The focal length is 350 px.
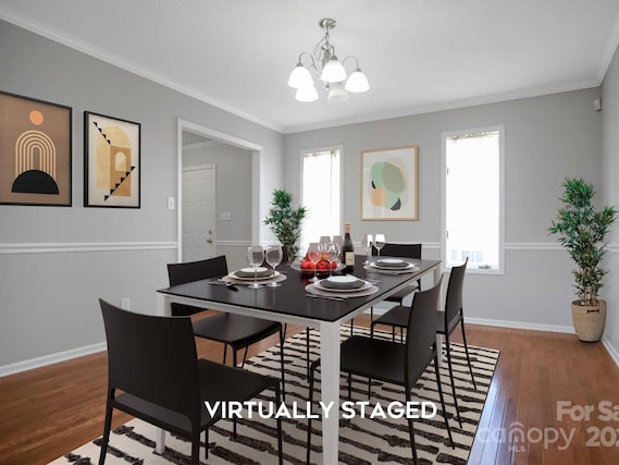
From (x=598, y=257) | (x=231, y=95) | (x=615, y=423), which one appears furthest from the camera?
(x=231, y=95)

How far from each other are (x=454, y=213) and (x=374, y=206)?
0.99m

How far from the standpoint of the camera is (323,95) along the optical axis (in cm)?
403

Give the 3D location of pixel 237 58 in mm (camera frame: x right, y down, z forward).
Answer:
(-630, -1537, 3148)

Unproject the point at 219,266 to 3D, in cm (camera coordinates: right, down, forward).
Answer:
(-57, 21, 226)

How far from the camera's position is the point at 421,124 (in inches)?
171

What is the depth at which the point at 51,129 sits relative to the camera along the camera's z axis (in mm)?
2768

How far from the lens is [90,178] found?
302cm

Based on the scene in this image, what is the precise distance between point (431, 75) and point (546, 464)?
3182 millimetres

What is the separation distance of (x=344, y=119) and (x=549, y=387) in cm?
378

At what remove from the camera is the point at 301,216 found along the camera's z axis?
4.84m

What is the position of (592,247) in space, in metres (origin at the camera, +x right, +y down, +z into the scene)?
(2.54, 0.14, 3.09)

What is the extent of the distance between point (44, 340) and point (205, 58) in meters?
2.63

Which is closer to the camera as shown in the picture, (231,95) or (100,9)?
(100,9)

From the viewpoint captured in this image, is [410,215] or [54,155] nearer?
[54,155]

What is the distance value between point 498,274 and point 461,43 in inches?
95.8

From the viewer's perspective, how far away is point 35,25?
8.69 ft

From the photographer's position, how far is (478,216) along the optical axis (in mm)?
4019

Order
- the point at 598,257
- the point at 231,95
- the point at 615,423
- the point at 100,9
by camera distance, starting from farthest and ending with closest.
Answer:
the point at 231,95 → the point at 598,257 → the point at 100,9 → the point at 615,423

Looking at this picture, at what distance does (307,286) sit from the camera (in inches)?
61.9

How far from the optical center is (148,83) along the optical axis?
3.47 m

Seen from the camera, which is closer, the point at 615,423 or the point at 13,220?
the point at 615,423

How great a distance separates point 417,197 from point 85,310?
3.62 metres
